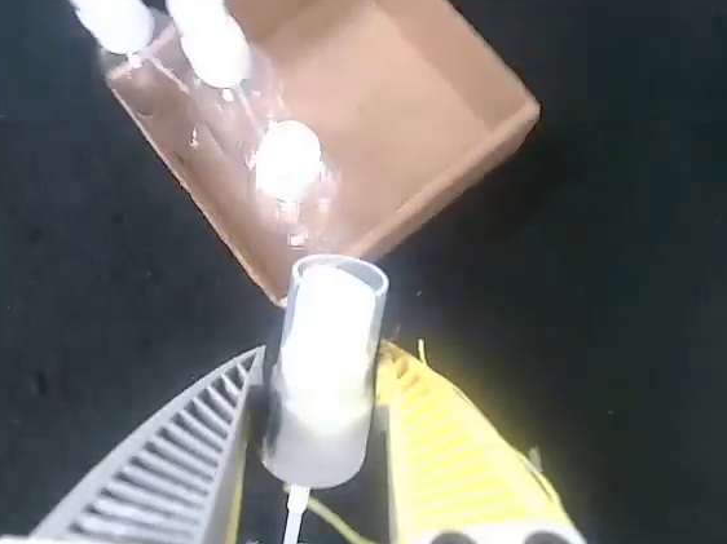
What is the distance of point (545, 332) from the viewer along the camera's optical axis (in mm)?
345

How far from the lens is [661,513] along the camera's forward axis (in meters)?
0.32

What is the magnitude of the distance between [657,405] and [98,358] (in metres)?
0.33

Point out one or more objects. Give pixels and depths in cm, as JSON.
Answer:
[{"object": "cardboard box", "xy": [463, 105], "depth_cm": 38.1}]

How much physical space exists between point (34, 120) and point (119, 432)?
8.47 inches

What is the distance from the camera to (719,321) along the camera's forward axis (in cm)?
34.4

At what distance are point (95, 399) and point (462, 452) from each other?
304 millimetres

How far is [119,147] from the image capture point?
0.38 metres

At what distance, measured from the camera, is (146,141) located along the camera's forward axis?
382 mm

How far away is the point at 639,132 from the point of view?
366 millimetres

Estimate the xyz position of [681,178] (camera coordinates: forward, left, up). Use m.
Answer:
(0.360, -0.190, 0.056)

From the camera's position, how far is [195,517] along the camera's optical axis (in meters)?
0.08

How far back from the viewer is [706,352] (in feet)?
1.12

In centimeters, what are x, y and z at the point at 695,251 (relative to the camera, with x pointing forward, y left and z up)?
(35.3, -19.5, 1.2)

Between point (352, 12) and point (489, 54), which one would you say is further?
point (352, 12)

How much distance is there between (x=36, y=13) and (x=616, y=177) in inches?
15.99

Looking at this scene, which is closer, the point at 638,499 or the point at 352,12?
the point at 638,499
